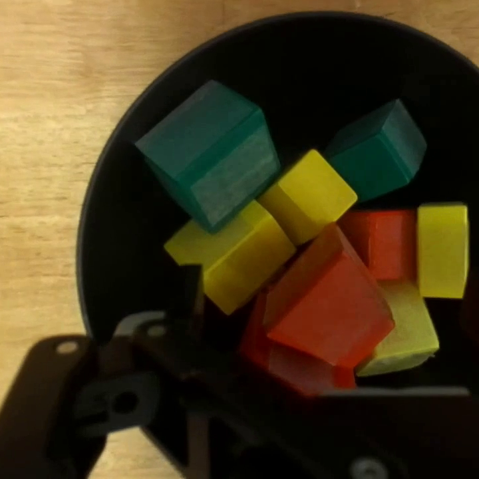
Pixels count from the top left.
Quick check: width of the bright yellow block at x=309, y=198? The bright yellow block at x=309, y=198: about 31 mm.
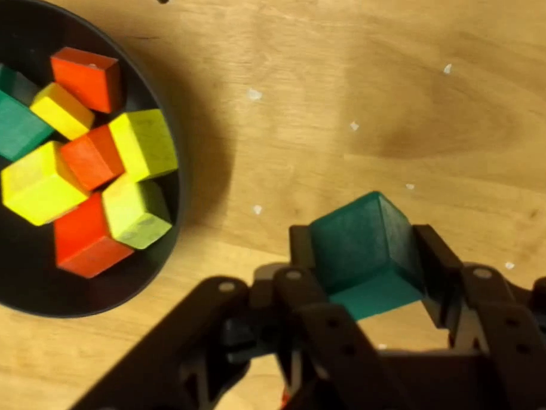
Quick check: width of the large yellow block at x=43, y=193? The large yellow block at x=43, y=193: about 46 mm.
